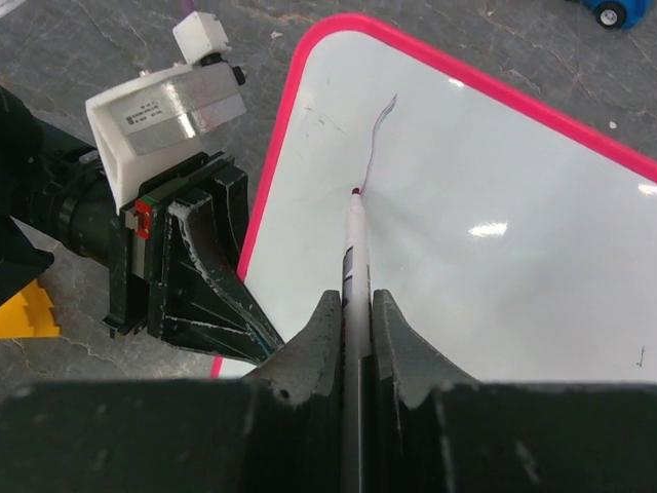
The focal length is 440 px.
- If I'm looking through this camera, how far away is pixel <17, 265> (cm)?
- 25.7 cm.
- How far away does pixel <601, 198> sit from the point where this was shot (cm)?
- 15.3 cm.
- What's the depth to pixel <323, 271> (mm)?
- 221 mm.
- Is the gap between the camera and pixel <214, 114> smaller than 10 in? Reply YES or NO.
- YES.
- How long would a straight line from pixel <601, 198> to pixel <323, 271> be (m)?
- 0.126 m.
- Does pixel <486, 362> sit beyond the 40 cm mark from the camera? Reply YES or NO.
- NO.
